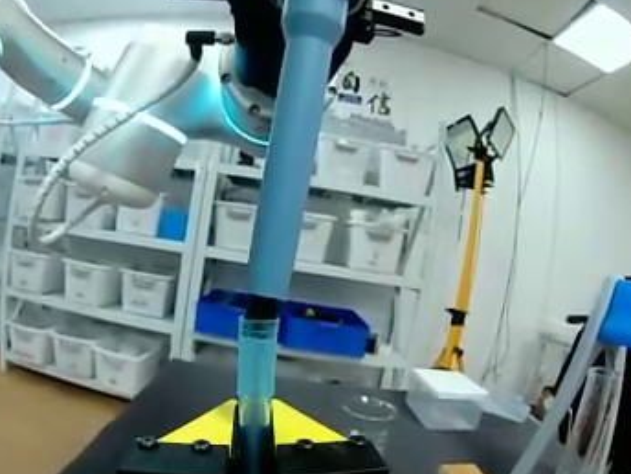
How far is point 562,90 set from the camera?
259.1 cm

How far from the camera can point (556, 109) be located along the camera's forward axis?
2.621 m

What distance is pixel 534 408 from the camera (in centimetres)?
205.2

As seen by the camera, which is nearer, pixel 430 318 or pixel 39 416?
pixel 39 416

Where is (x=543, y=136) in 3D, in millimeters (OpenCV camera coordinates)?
(1811, -792, 2589)

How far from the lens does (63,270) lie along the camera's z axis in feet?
6.321

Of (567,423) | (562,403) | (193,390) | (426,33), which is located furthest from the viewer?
(426,33)

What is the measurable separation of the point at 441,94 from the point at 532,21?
89.0cm

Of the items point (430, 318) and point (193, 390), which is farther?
point (430, 318)

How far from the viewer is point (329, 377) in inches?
86.84

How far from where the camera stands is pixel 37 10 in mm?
2124

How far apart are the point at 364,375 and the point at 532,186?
1821mm

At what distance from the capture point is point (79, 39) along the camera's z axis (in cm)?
233.8

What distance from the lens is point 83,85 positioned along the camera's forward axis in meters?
0.466

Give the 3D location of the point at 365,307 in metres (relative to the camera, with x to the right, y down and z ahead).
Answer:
(0.327, 0.442, 2.430)

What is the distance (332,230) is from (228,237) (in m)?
0.550

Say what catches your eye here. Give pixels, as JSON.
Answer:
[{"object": "test tube", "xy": [248, 381]}]

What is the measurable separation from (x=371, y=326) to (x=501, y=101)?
1.907 meters
